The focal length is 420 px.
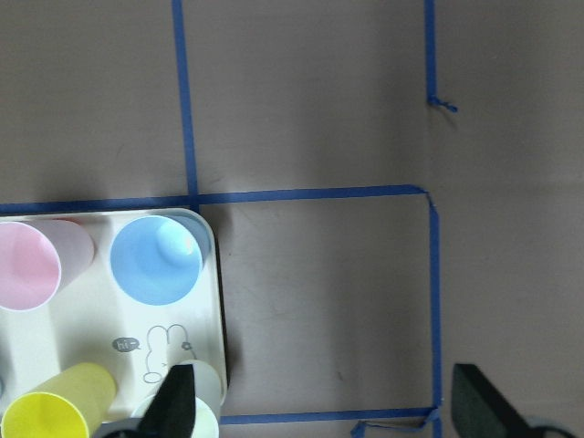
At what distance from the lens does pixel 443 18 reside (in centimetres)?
40.2

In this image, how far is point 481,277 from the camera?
434 mm

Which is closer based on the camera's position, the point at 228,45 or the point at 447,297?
the point at 228,45

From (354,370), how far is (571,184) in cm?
28.9

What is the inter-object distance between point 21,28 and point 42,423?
378mm

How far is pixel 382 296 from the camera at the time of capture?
436mm

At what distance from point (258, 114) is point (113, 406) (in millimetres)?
342

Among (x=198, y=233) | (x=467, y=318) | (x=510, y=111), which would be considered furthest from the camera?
(x=467, y=318)

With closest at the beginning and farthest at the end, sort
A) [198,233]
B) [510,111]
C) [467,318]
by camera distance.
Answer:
[198,233] → [510,111] → [467,318]

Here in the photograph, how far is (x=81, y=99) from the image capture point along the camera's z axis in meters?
0.41

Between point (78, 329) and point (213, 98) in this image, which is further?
point (78, 329)

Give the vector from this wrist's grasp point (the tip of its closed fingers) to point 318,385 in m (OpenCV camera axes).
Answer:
(0.013, 0.117, 0.289)

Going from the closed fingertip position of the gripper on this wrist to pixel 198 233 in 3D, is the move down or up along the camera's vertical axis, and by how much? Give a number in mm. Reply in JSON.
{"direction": "up", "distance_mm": 46}

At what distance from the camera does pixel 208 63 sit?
40.7 cm

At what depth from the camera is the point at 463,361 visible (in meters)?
0.45

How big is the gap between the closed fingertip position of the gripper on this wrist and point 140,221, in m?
0.25

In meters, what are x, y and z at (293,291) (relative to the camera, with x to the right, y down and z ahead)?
(-0.001, 0.073, 0.436)

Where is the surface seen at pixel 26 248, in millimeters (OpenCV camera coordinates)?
(-254, 26, 399)

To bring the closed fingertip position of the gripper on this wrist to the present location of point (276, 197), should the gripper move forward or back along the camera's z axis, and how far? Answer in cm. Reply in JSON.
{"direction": "forward", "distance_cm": 26.3}

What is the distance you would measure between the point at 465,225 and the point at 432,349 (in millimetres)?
134

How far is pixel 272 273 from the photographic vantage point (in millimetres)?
433

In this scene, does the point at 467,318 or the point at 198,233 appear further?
the point at 467,318

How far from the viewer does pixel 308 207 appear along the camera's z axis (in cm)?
42.4

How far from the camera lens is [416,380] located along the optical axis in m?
0.45

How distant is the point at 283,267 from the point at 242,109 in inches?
6.39

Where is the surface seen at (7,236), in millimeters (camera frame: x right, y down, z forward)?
(-251, 14, 370)

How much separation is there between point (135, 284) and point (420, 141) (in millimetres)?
297
